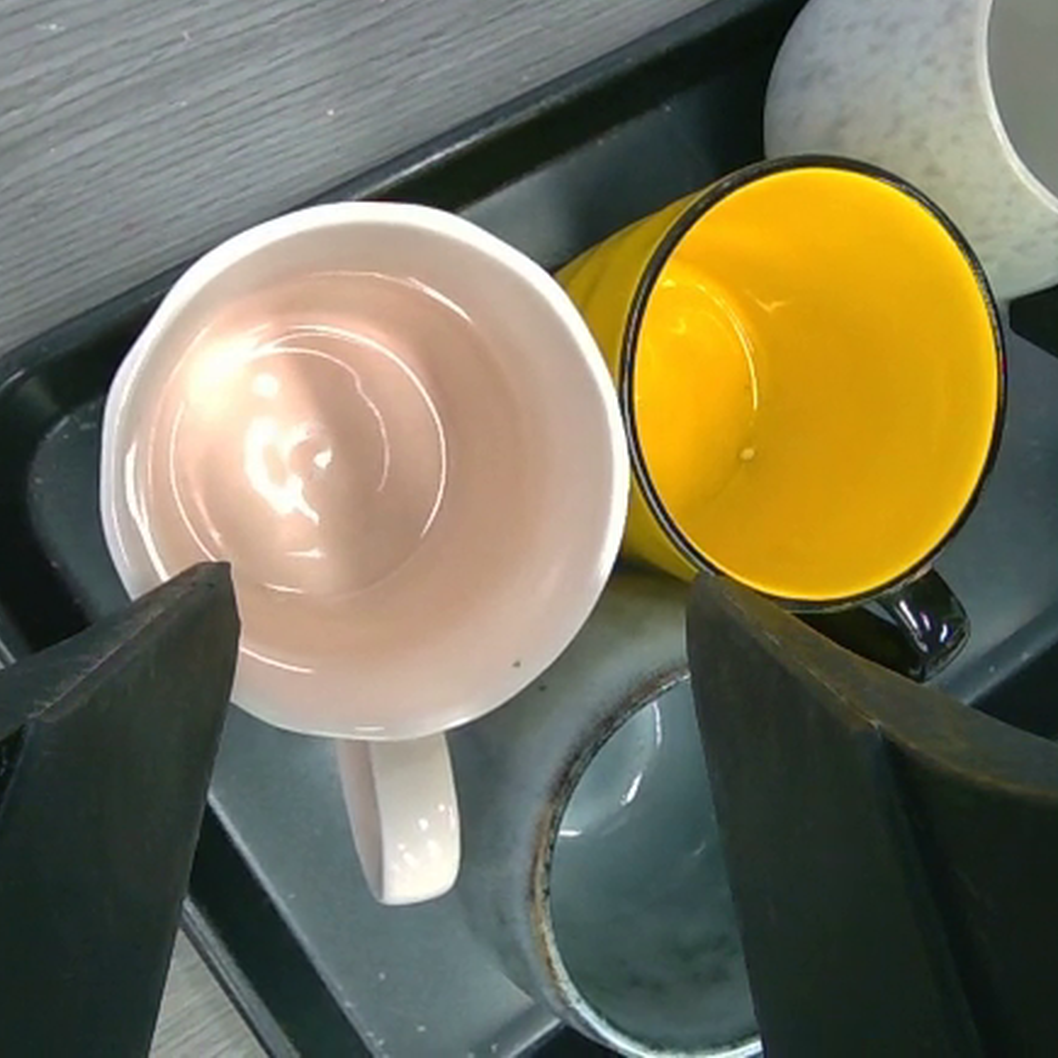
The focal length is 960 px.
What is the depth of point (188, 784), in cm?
12.5
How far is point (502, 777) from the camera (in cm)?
17.9
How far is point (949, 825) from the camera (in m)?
0.068
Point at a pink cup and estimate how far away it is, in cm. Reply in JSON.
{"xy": [363, 460], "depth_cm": 21.1}
